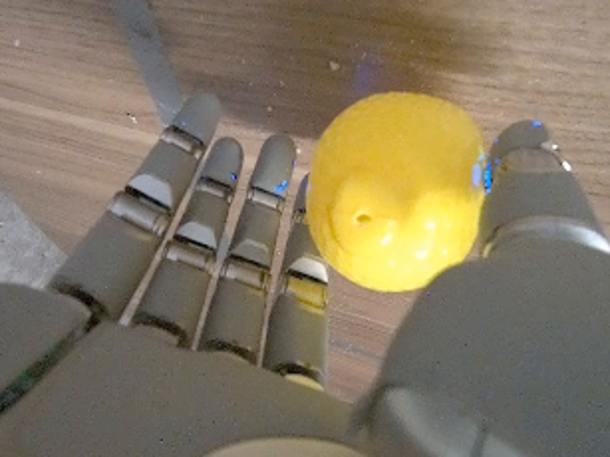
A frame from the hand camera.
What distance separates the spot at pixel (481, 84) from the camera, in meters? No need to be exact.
In camera coordinates, the spot at pixel (481, 84) has a depth of 0.17 meters.
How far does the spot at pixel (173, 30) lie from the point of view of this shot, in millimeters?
The range from the camera to the spot at pixel (173, 30) is 182 millimeters.
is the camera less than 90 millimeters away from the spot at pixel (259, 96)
No.
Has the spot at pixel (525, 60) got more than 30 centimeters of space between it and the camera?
No.
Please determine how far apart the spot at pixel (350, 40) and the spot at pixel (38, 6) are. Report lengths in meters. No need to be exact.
The segment joining the spot at pixel (350, 40) and the spot at pixel (38, 6) has a length of 0.14 meters.
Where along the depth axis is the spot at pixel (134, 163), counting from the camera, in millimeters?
The spot at pixel (134, 163) lies at roughly 276 millimeters from the camera.
